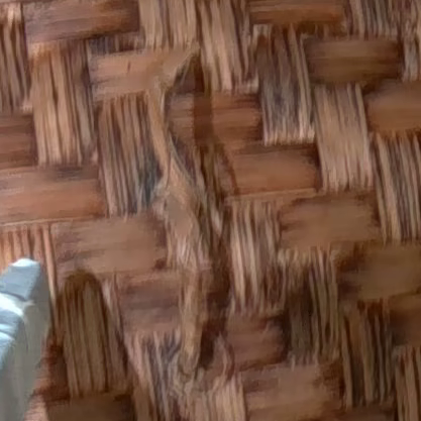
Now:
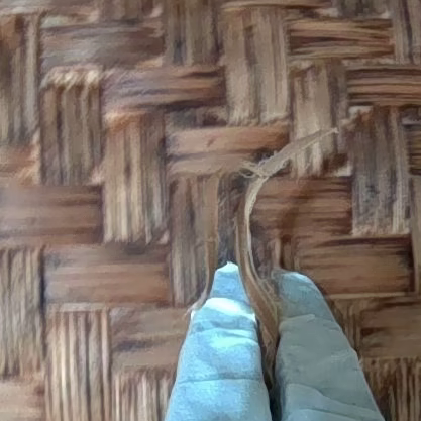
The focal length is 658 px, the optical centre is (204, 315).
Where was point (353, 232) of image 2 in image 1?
[265, 138]
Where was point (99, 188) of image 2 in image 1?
[29, 115]
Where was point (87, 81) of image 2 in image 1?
[8, 17]
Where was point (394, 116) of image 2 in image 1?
[292, 32]
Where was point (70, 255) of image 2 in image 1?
[8, 179]
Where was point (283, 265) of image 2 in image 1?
[204, 171]
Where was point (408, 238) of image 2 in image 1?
[314, 141]
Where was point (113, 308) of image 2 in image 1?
[53, 223]
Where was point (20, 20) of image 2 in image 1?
out of view
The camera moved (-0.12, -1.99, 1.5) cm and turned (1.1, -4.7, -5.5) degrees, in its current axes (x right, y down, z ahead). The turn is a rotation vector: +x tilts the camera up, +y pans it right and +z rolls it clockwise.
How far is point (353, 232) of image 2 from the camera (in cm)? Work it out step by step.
Match in image 1: (265, 138)
Lens distortion: small
Without the rotation = (265, 138) rotated by (-1.1, 4.7, 5.5) degrees = (336, 159)
Parallax in y = 159 - 232 = -73 px
Pixels from centre = 159 - 315 = -156 px
Depth = (focal length * move down - pixels from centre * move ahead) / parallax = (658 * (-1.99) - (-156) * 1.5) / (-73) = (-1309.42 - (-234)) / (-73) = -1075.42 / (-73) = 14.7 cm
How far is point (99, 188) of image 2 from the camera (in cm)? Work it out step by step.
Match in image 1: (29, 115)
Lens distortion: small
Without the rotation = (29, 115) rotated by (-1.1, 4.7, 5.5) degrees = (105, 119)
Parallax in y = 119 - 188 = -69 px
Pixels from centre = 119 - 315 = -196 px
Depth = (focal length * move down - pixels from centre * move ahead) / parallax = (658 * (-1.99) - (-196) * 1.5) / (-69) = (-1309.42 - (-294)) / (-69) = -1015.42 / (-69) = 14.7 cm
